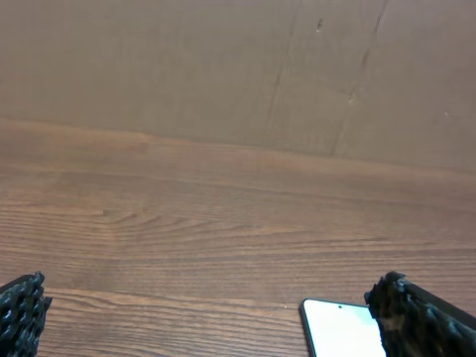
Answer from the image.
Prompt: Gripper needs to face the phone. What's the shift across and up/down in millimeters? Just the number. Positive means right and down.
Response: [130, 175]

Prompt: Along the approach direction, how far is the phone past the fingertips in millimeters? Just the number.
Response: 134

